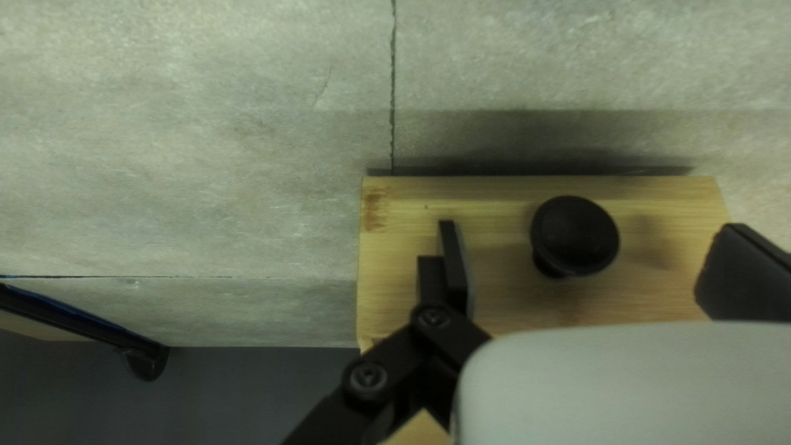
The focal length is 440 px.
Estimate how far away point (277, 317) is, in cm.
46.3
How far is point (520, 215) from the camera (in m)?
0.17
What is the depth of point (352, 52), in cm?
14.1
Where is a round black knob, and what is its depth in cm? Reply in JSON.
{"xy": [574, 234], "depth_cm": 16.3}
